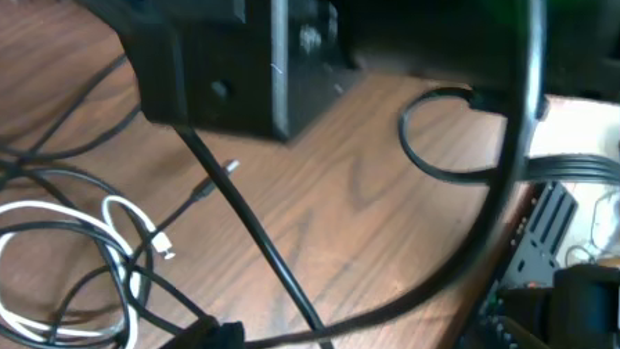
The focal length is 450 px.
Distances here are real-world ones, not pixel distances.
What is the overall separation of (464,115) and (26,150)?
0.442m

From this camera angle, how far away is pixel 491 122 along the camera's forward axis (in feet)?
1.820

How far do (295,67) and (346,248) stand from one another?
0.375m

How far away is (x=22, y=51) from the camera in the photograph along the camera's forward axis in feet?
1.200

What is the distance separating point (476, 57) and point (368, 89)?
1.378 feet

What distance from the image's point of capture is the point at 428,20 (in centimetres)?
7.7

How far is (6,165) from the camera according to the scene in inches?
13.47

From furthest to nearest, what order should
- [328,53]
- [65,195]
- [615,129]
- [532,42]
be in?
1. [615,129]
2. [65,195]
3. [328,53]
4. [532,42]

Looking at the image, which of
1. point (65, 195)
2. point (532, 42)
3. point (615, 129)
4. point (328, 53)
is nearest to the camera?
point (532, 42)

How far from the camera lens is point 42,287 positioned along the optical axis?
333 mm

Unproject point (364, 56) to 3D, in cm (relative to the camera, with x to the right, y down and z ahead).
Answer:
(1.1, -2.4, 9.0)

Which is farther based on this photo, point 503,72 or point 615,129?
point 615,129

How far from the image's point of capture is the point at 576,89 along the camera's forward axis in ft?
0.254

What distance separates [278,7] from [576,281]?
386 millimetres

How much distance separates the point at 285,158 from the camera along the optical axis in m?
0.431

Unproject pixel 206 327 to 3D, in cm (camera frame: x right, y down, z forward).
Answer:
(-2.1, 3.2, 9.4)

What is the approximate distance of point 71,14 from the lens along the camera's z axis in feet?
1.269

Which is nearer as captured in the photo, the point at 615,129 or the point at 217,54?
the point at 217,54

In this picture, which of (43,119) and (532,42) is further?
(43,119)

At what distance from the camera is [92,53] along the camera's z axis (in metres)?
0.385

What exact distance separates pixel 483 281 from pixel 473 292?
0.75 inches

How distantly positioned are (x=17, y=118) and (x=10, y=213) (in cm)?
7.1

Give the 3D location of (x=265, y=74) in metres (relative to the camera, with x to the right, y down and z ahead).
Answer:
(-0.006, -0.015, 0.067)
